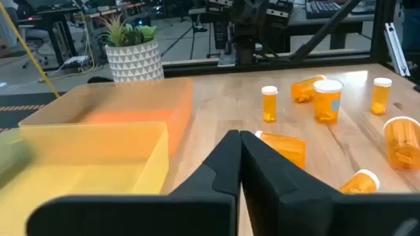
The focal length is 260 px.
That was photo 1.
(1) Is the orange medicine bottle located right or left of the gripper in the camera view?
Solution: right
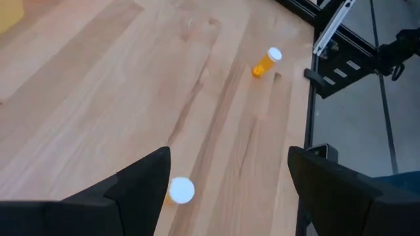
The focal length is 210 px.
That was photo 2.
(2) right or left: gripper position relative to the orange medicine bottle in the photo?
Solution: left
